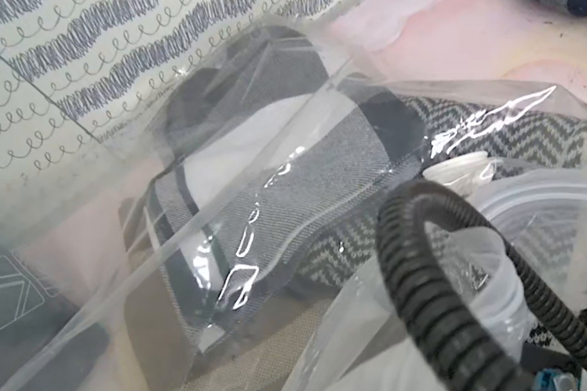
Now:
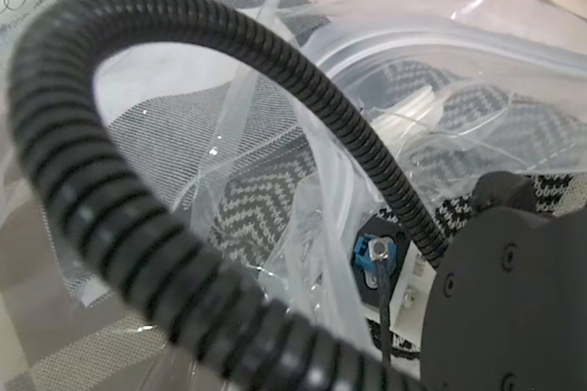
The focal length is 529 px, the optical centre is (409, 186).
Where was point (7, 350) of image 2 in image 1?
[135, 389]
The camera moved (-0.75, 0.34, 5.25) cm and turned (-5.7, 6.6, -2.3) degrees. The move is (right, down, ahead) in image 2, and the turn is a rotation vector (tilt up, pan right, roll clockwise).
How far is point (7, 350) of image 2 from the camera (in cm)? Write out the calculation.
Same point in image 1: (135, 389)
Lens distortion: small, but non-square pixels can throw off triangulation
Depth: about 37.1 cm
